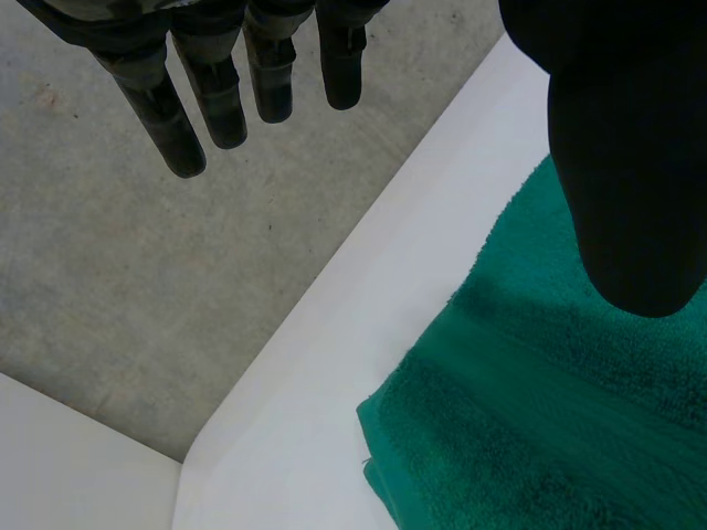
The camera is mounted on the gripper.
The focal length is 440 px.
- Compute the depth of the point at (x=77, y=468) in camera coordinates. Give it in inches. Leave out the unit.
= 19.9
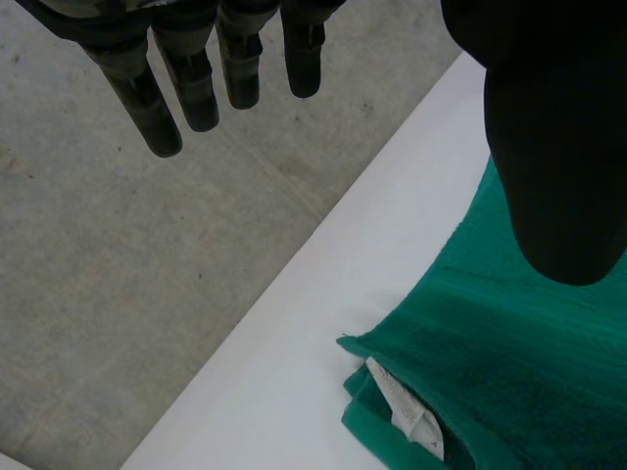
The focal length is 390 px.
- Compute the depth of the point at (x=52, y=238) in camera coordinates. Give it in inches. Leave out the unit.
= 21.8
